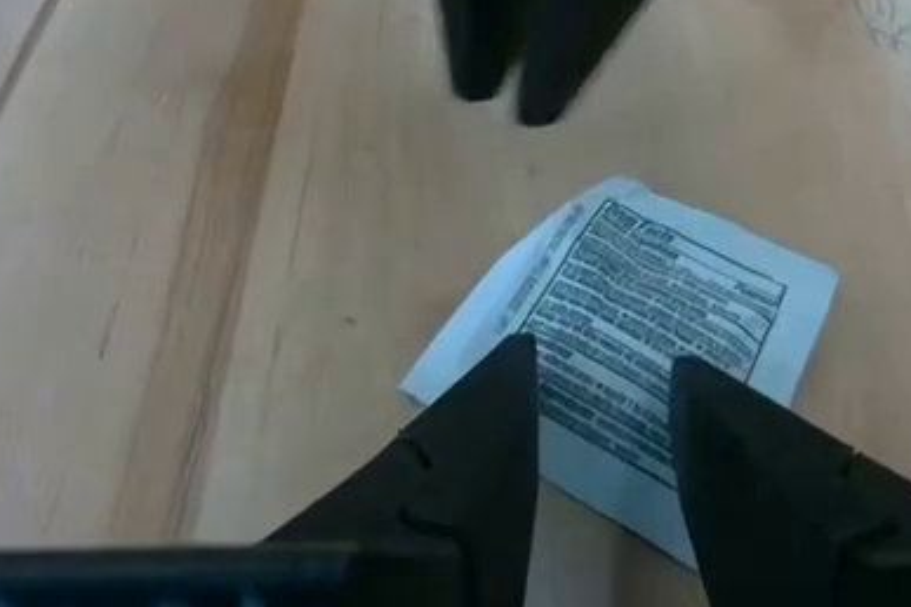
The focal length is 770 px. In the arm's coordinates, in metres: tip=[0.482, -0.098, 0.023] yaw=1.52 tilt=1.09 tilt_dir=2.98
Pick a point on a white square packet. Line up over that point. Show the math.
White square packet: at (681, 295)
Going straight down, the gripper lands at: (601, 392)
Gap right in the picture ≈ 0.013 m
Gap up in the picture ≈ 0.018 m
Picture right, in the arm's axes = (cos(yaw), sin(yaw)) = (cos(1.52), sin(1.52)) = (0.051, 0.999)
Picture up, in the arm's axes = (-sin(yaw), cos(yaw)) = (-0.999, 0.051)
Move = gap right × picture right + gap up × picture up = 0.013 × (0.051, 0.999) + 0.018 × (-0.999, 0.051) = (-0.017, 0.014) m
Goal = tip + move = (0.482, -0.098) + (-0.017, 0.014) = (0.465, -0.084) m
Distance to move = √((-0.017)² + 0.014²) = 0.022 m
Lined up before the move (within 0.02 m)? 0.022 ≥ 0.02, so no
